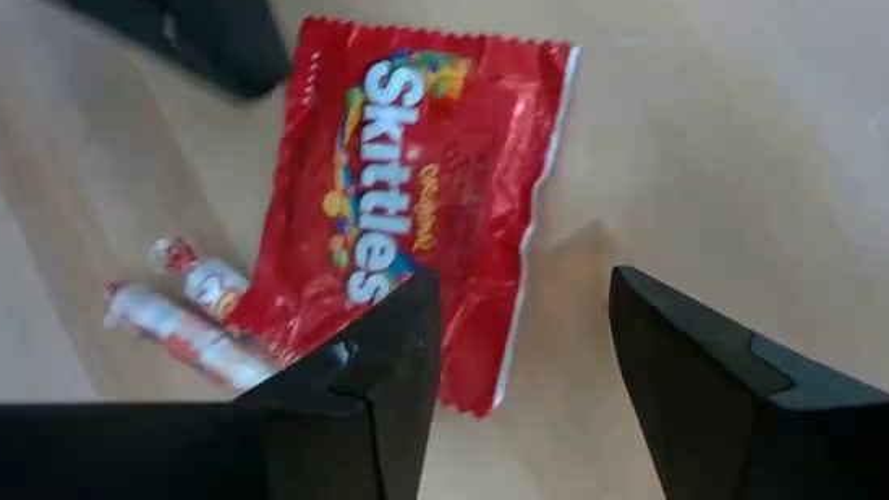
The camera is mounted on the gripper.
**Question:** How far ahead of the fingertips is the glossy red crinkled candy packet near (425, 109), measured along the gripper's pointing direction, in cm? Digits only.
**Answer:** 2.5

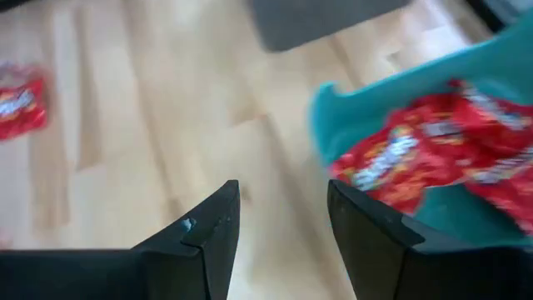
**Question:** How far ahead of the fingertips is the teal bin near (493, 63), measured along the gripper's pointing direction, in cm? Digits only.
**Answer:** 13.5

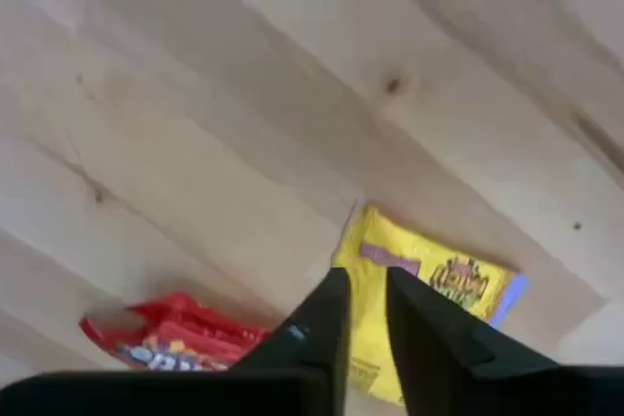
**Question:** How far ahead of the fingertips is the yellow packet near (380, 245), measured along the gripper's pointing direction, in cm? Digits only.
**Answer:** 4.9

